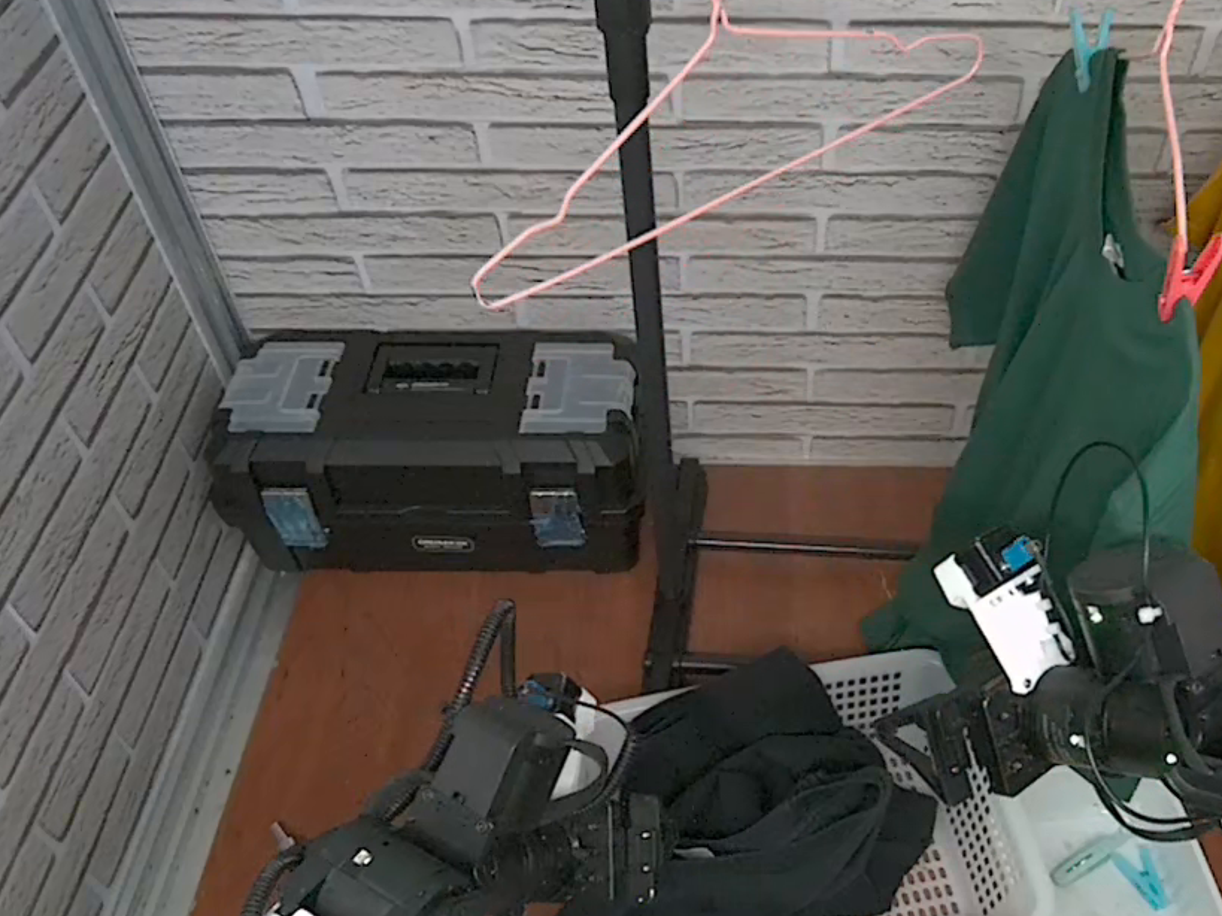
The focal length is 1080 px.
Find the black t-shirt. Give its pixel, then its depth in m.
(754, 786), 0.885 m
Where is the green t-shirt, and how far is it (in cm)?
(1070, 355), 72.9 cm
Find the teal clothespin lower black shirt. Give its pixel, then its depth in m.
(1139, 866), 0.933 m
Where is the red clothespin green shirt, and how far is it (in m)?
(1188, 279), 0.572 m
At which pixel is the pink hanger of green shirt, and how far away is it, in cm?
(1167, 96), 61.3 cm
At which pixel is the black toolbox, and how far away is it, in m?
(437, 451), 1.007 m
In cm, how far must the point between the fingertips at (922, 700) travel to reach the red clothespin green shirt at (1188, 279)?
30.6
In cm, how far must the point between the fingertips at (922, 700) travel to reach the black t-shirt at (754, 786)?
21.7
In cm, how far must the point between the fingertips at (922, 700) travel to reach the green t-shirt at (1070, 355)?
25.3
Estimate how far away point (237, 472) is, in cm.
100.0
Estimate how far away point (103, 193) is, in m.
0.921
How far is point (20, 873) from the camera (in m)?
0.823
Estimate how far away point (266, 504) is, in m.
1.024
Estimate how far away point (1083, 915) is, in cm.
90.4
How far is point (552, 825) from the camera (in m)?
0.676
